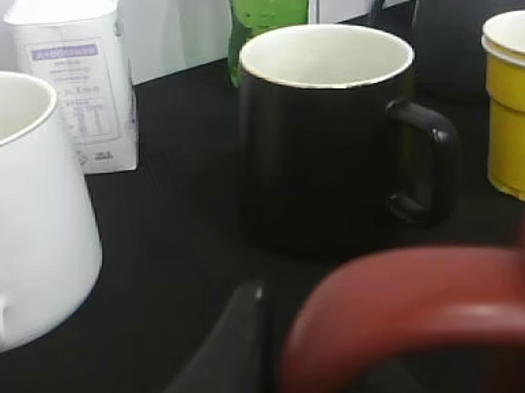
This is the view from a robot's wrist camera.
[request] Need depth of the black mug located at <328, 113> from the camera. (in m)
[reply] Around 0.279 m.
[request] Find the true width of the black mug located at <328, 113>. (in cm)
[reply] Around 9.6 cm.
